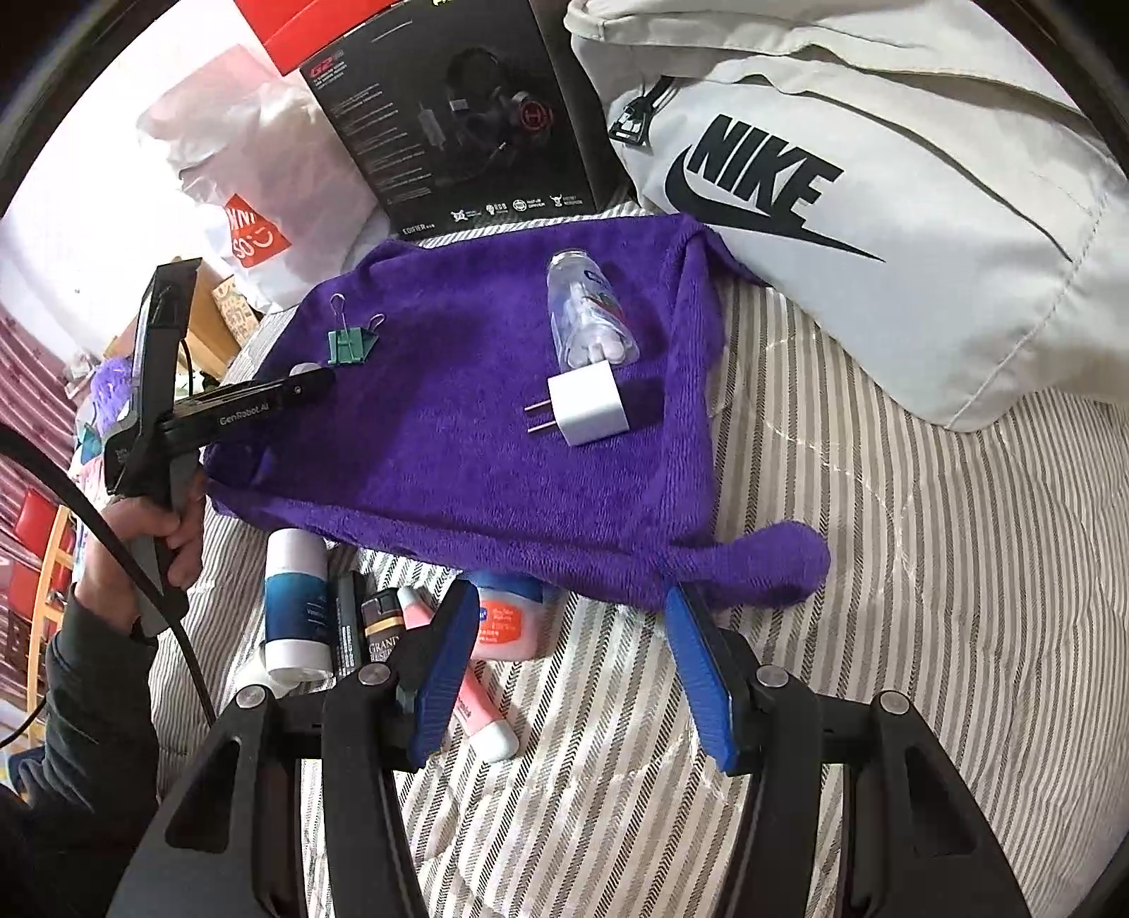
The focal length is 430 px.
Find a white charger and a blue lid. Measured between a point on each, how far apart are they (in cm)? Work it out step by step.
White charger: at (586, 403), depth ≈ 17.5 cm
Blue lid: at (519, 585), depth ≈ 16.0 cm
Difference in the image plane ≈ 7.5 cm
Depth difference = 17.5 - 16.0 = 1.5 cm
Total distance = √(difference in the image plane² + depth difference²) = √(7.5² + 1.5²) = 7.6 cm
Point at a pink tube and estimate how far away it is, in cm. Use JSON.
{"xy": [492, 737], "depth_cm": 14.0}
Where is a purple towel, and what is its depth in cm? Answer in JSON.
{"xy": [417, 457], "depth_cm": 22.2}
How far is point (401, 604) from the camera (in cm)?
17.8
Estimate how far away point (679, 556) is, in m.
0.125
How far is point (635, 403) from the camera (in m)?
0.200
